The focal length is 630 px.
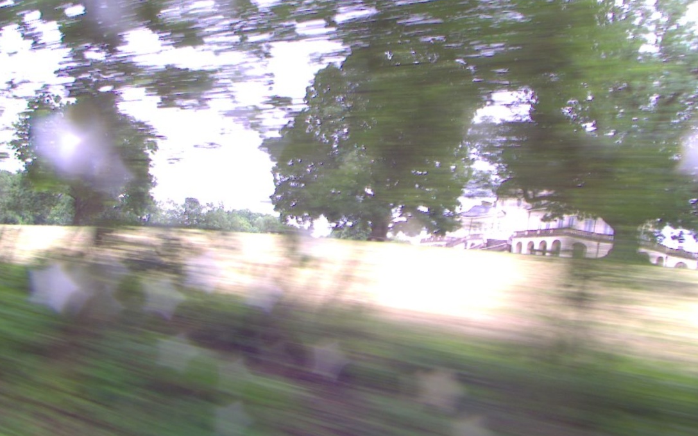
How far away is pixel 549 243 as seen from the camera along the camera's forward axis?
3.80 m

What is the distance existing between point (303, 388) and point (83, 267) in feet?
7.32

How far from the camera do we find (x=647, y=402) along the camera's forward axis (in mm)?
5215

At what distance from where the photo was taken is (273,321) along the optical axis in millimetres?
7598

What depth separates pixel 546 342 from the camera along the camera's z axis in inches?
146

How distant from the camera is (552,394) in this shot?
3.52 metres

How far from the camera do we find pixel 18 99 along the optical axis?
11836mm

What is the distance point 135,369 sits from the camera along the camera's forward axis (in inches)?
231

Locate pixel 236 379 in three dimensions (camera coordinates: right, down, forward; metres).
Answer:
(-0.96, 1.33, 5.30)

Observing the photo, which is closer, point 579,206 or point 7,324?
point 579,206

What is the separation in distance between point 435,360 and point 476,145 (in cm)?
217

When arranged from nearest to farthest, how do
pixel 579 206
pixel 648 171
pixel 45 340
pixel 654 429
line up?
pixel 579 206
pixel 654 429
pixel 648 171
pixel 45 340

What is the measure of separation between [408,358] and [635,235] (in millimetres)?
2397

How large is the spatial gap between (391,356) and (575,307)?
150 inches

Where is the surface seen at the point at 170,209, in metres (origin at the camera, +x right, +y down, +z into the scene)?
(-2.12, -0.09, 7.58)

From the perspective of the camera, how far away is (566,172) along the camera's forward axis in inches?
151

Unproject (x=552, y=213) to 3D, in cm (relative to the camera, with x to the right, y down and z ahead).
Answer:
(122, -2, 382)

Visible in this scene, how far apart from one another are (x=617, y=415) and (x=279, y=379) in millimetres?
3178

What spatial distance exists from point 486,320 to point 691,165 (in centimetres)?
568

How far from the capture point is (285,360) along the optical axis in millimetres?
6790

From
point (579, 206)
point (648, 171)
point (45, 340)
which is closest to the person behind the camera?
point (579, 206)

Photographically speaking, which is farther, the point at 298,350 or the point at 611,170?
the point at 298,350
